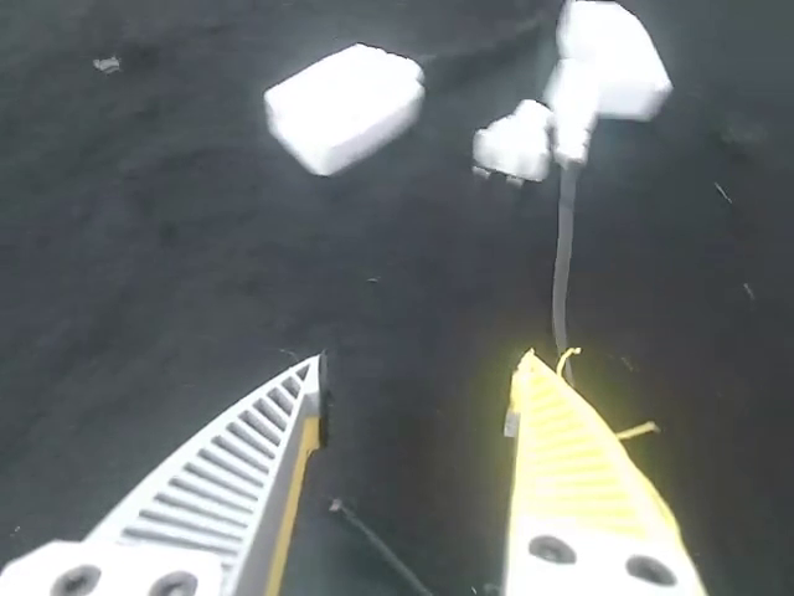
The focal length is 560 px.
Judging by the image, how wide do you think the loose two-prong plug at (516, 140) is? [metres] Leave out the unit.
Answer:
0.03
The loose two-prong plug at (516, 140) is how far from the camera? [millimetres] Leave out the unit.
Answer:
220
